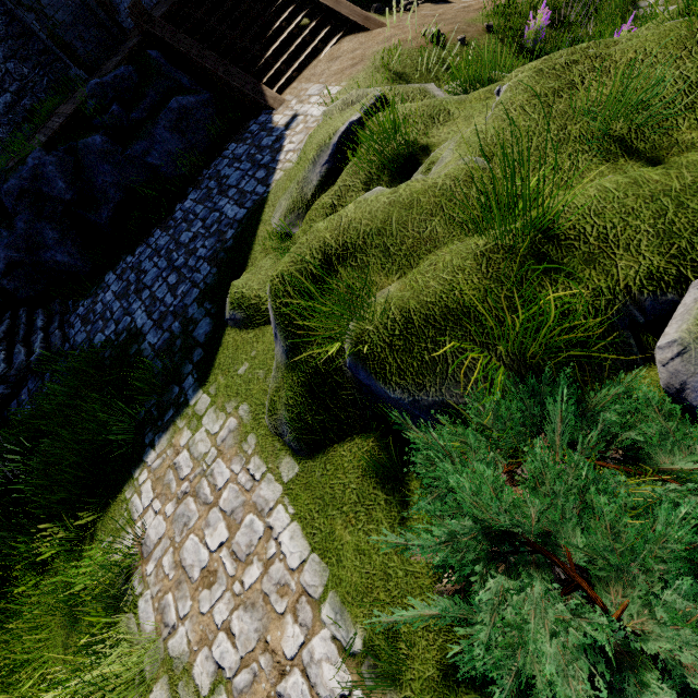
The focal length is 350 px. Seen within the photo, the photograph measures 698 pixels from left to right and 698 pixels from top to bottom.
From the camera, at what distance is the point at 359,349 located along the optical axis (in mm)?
2910

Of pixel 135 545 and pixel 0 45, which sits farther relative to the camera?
pixel 0 45

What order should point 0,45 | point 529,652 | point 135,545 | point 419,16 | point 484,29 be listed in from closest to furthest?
point 529,652, point 135,545, point 484,29, point 419,16, point 0,45

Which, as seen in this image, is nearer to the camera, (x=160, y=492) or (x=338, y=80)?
(x=160, y=492)

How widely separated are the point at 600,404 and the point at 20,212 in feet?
37.4

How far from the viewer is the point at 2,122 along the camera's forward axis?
11.7 metres

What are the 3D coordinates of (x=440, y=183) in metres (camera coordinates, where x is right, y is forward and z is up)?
(0.86, 3.29, 1.56)

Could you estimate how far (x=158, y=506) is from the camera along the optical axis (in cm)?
427

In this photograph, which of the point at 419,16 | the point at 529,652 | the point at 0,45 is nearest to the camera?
the point at 529,652

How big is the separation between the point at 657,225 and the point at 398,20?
31.2 feet

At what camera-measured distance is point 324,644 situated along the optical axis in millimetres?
2623

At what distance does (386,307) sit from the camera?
291 cm

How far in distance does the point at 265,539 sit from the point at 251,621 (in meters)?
0.62

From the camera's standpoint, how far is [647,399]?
206cm

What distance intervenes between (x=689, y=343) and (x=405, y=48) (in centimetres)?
860

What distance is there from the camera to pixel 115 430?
5359mm

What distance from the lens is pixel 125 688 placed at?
10.5 feet

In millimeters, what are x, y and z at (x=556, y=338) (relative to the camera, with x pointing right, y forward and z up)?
(1429, 2400, 71)

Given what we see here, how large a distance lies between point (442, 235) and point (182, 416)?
411cm

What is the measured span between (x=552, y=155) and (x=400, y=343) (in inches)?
87.7

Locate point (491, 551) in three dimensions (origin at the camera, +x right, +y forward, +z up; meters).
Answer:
(0.75, 1.84, -1.07)

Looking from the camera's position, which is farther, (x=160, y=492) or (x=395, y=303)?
(x=160, y=492)

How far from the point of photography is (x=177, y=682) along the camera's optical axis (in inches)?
121
